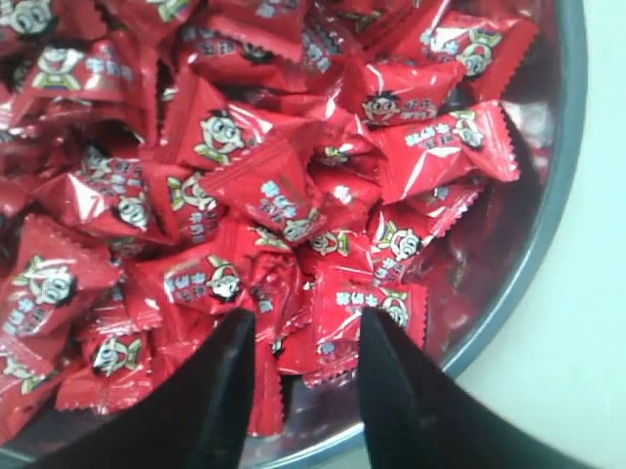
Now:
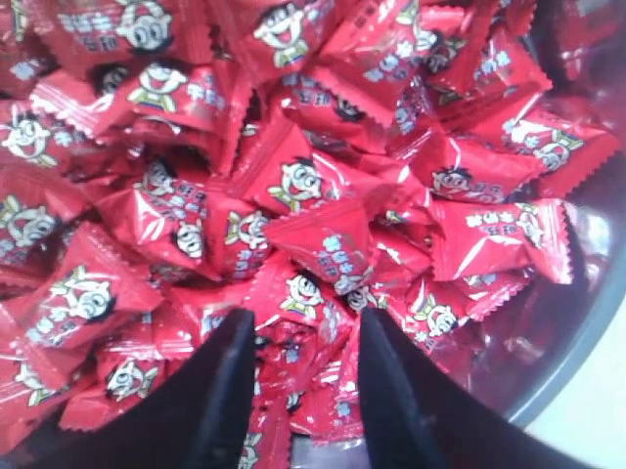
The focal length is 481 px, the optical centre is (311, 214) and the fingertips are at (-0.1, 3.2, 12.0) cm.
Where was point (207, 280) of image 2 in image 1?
[163, 247]
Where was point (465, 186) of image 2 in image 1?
[395, 108]
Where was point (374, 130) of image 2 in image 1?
[289, 69]
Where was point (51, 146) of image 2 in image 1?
out of view
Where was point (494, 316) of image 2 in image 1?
[455, 228]
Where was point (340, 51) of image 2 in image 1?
out of view
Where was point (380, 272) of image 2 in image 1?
[336, 210]
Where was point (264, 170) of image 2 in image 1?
[186, 130]
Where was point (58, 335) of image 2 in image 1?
[31, 324]
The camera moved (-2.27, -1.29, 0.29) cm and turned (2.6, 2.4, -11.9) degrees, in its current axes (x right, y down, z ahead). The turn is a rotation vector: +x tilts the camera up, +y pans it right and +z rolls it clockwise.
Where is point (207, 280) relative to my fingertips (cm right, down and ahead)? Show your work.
Same point in image 1: (163, 247)
Lens distortion: small
Without the rotation = (163, 247) rotated by (-2.6, -2.4, 11.9) degrees = (134, 236)
Parallax in x = 134 - 207 = -73 px
Pixels from centre = 134 - 311 = -177 px
Depth = (focal length * move right - pixels from centre * move ahead) / parallax = (481 * (-2.27) - (-177) * 0.29) / (-73) = (-1091.87 - (-51.33)) / (-73) = -1040.54 / (-73) = 14.3 cm
Right of the camera = (x - centre x) * depth / focal length = (207 - 311) * 14.3 / 481 = -3.1 cm
Down from the camera = (y - centre y) * depth / focal length = (280 - 214) * 14.3 / 481 = 2.0 cm
From the fingertips = (right, down, depth) - fingertips = (-3.1, 2.0, 14.3) - (-0.1, 3.2, 12.0) = (-3.0, -1.2, 2.3) cm
Between the fingers? no
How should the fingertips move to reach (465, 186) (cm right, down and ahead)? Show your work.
Same point in image 1: (395, 108)
Lens distortion: small
Without the rotation = (395, 108) rotated by (-2.6, -2.4, 11.9) degrees = (391, 148)
Parallax in x = 391 - 465 = -74 px
Pixels from centre = 391 - 311 = 80 px
Depth = (focal length * move right - pixels from centre * move ahead) / parallax = (481 * (-2.27) - 80 * 0.29) / (-74) = (-1091.87 - 23.2) / (-74) = -1115.07 / (-74) = 15.1 cm
Right of the camera = (x - centre x) * depth / focal length = (465 - 311) * 15.1 / 481 = 4.8 cm
Down from the camera = (y - centre y) * depth / focal length = (186 - 214) * 15.1 / 481 = -0.9 cm
From the fingertips = (right, down, depth) - fingertips = (4.8, -0.9, 15.1) - (-0.1, 3.2, 12.0) = (4.9, -4.1, 3.1) cm
Between the fingers? no
